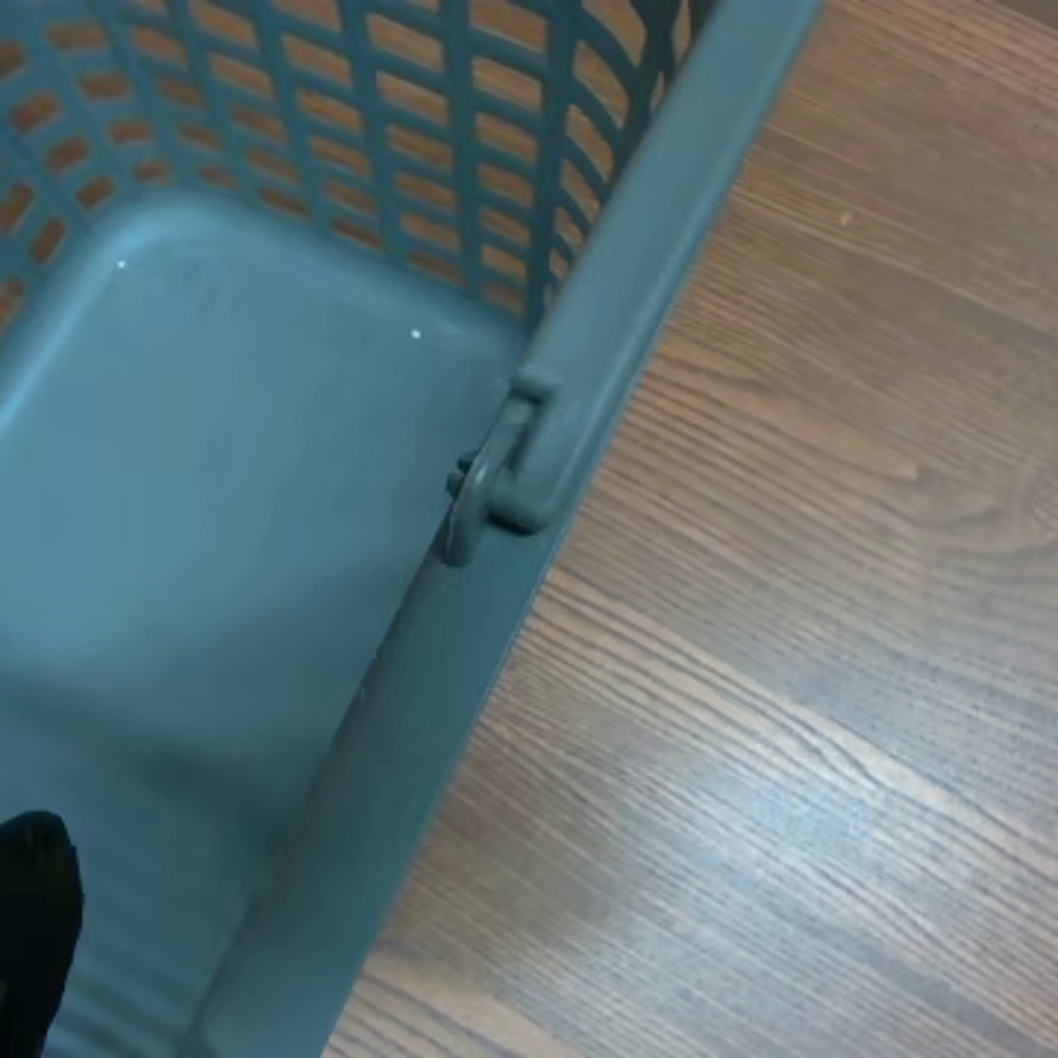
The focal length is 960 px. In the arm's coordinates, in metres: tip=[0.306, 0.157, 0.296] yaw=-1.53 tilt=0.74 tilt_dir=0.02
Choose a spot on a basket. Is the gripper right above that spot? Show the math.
Basket: at (148, 295)
Where the gripper would land: (546, 823)
Offset right in the picture ~ -0.180 m
Offset up in the picture ~ 0.220 m
Picture right, in the arm's axes = (cos(yaw), sin(yaw)) = (cos(-1.53), sin(-1.53)) = (0.041, -0.999)
Picture up, in the arm's axes = (-sin(yaw), cos(yaw)) = (0.999, 0.041)
Move = offset right * picture right + offset up * picture up = -0.180 * (0.041, -0.999) + 0.220 * (0.999, 0.041) = (0.212, 0.189) m
Target = tip + move = (0.306, 0.157) + (0.212, 0.189) = (0.518, 0.346) m
Length of the move = sqrt(0.212**2 + 0.189**2) = 0.284 m
Lined up (within 0.02 m)? 0.284 >= 0.02, so no
